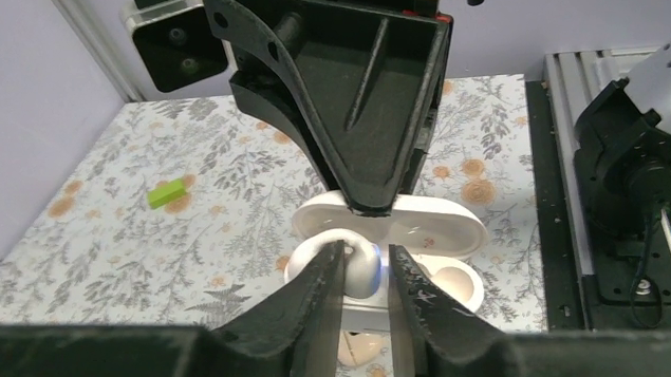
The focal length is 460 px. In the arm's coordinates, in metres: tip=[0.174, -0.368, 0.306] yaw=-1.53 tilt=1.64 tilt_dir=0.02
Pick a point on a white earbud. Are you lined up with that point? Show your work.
White earbud: at (362, 262)
Going straight down, the gripper lands at: (363, 255)
Offset right in the image ≈ 0.001 m
Offset up in the image ≈ -0.005 m
Image right, in the arm's axes = (cos(yaw), sin(yaw)) = (cos(-1.53), sin(-1.53)) = (0.041, -0.999)
Image up, in the arm's axes = (-sin(yaw), cos(yaw)) = (0.999, 0.041)
Move = offset right * image right + offset up * image up = 0.001 * (0.041, -0.999) + (-0.005) * (0.999, 0.041) = (-0.005, -0.001) m
New position = tip + move = (0.174, -0.368) + (-0.005, -0.001) = (0.169, -0.369) m
Length of the move = sqrt((-0.005)^2 + (-0.001)^2) = 0.005 m
Lined up (within 0.02 m)? 0.005 < 0.02, so yes
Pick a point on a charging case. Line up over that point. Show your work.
Charging case: at (431, 225)
Going straight down, the gripper lands at: (363, 255)
Offset right in the image ≈ 0.023 m
Offset up in the image ≈ 0.007 m
Image right, in the arm's axes = (cos(yaw), sin(yaw)) = (cos(-1.53), sin(-1.53)) = (0.041, -0.999)
Image up, in the arm's axes = (-sin(yaw), cos(yaw)) = (0.999, 0.041)
Move = offset right * image right + offset up * image up = 0.023 * (0.041, -0.999) + 0.007 * (0.999, 0.041) = (0.008, -0.023) m
New position = tip + move = (0.174, -0.368) + (0.008, -0.023) = (0.182, -0.391) m
Length of the move = sqrt(0.008^2 + (-0.023)^2) = 0.024 m
Already lined up (within 0.02 m)? 0.024 >= 0.02, so no
